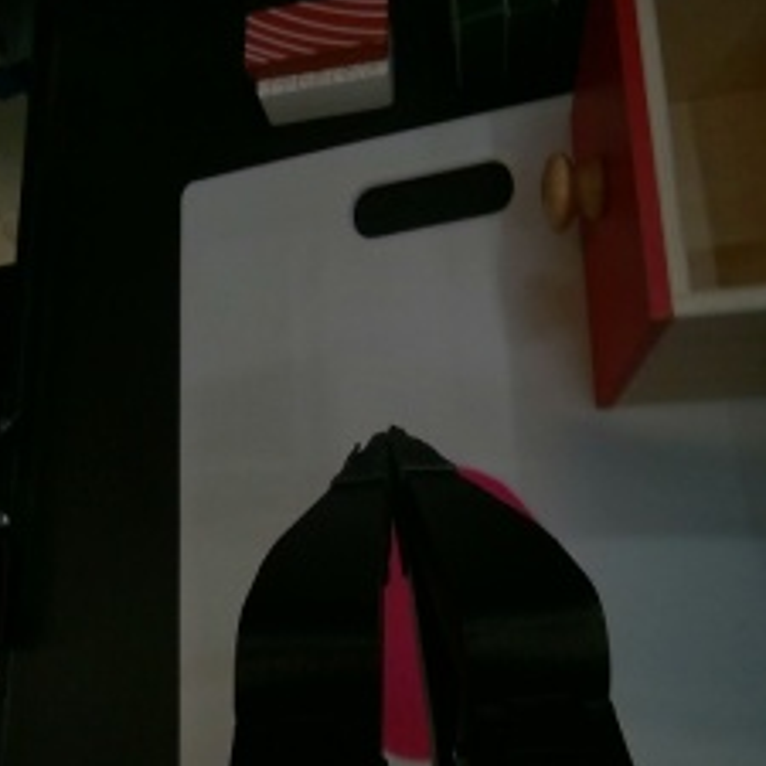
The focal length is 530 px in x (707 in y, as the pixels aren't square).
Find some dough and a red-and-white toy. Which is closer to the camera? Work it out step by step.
Dough: pixel (406, 685), depth ≈ 21.8 cm
Red-and-white toy: pixel (318, 25), depth ≈ 25.5 cm
Comparison: 21.8 < 25.5
Answer: dough
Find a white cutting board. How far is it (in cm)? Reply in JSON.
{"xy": [301, 338], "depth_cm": 25.9}
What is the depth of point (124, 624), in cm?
25.0
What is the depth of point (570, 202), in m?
0.192
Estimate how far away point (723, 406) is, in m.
0.214
